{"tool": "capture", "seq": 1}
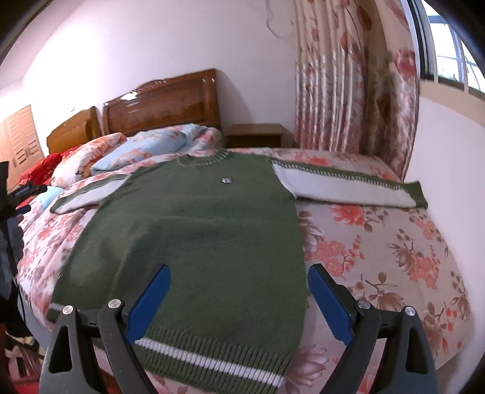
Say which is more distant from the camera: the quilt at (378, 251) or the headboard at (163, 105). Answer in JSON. {"answer": "headboard"}
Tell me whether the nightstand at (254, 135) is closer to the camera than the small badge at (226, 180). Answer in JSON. {"answer": false}
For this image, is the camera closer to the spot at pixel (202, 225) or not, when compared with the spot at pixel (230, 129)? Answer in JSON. {"answer": true}
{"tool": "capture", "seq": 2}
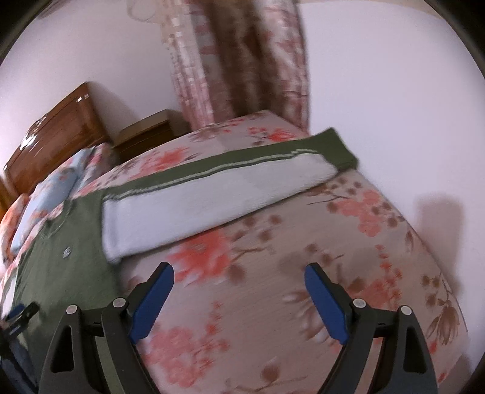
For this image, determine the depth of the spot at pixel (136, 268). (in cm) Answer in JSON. {"answer_cm": 18.6}
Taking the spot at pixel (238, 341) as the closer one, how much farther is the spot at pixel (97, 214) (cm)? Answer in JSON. {"answer_cm": 10.8}
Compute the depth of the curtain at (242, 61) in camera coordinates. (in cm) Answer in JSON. {"answer_cm": 32.4}
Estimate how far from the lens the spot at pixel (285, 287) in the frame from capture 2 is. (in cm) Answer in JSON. {"answer_cm": 15.2}
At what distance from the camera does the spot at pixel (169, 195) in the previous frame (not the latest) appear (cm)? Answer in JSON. {"answer_cm": 36.3}
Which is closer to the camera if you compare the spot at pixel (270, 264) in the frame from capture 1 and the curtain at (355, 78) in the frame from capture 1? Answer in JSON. {"answer": "spot at pixel (270, 264) in the frame from capture 1"}
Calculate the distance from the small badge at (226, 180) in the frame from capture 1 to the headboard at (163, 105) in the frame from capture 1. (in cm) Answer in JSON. {"answer_cm": 171.5}
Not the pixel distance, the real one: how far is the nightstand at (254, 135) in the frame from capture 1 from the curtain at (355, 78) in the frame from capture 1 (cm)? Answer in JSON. {"answer_cm": 114.1}
